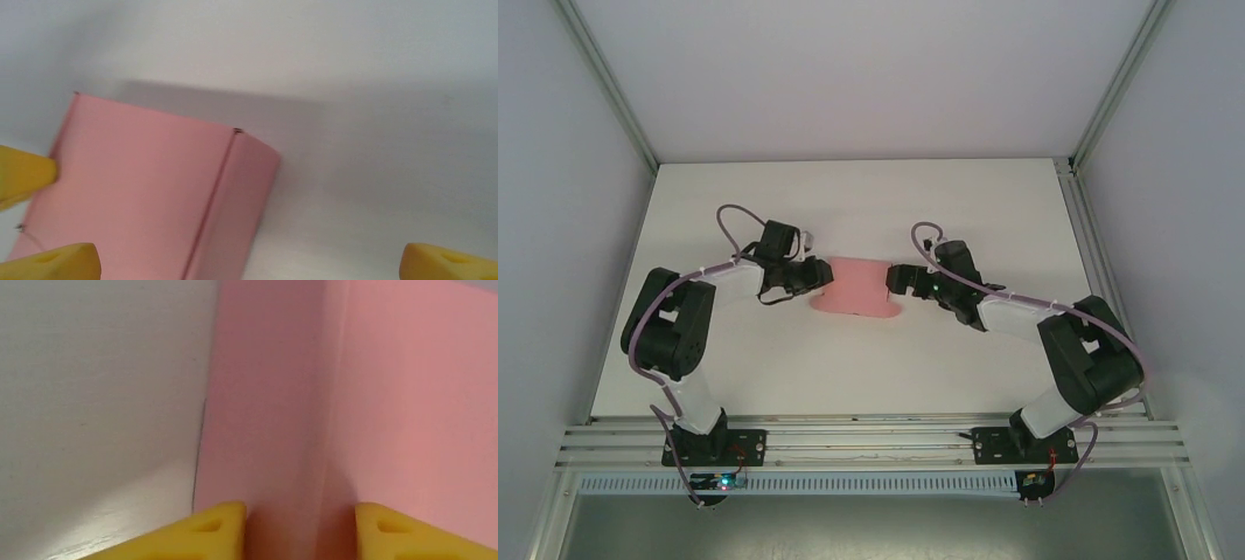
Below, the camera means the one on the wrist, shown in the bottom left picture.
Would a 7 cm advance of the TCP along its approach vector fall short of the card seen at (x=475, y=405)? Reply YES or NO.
NO
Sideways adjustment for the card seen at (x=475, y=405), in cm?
right 4.6 cm
